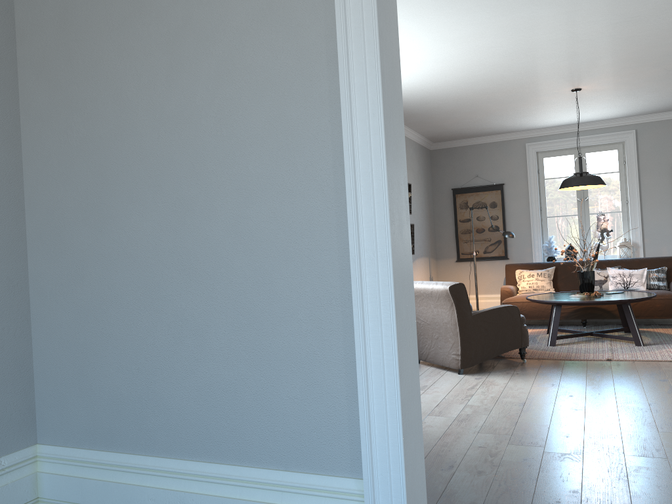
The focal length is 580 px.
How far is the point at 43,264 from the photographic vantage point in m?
2.49

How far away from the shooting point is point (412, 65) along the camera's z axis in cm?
518

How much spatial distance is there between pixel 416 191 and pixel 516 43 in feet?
11.9

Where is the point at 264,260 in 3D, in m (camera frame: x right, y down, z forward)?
(-0.25, 0.04, 2.05)

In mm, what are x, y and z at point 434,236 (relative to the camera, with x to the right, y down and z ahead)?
(1524, -181, 9043)

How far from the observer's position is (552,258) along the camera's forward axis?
27.2 ft

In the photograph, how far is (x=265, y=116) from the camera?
2039 mm

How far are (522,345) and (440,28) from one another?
2.84 meters

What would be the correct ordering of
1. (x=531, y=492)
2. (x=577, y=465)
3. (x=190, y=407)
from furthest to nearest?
1. (x=577, y=465)
2. (x=531, y=492)
3. (x=190, y=407)

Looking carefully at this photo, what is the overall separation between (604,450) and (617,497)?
593mm

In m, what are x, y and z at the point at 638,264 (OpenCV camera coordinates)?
(3.87, 0.21, 7.45)

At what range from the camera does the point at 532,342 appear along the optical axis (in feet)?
20.6

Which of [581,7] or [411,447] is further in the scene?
[581,7]

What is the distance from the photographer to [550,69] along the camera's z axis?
5.56m

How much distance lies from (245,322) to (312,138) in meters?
0.69

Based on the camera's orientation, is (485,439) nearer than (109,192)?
No

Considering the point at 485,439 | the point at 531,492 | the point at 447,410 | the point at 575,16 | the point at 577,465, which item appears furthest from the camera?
the point at 575,16

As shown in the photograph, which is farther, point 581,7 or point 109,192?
point 581,7

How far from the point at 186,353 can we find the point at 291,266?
563 mm

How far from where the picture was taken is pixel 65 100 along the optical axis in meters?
2.43

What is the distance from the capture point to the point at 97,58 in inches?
92.6

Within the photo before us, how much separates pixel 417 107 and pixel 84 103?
4.87m

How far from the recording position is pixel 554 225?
8.47 m
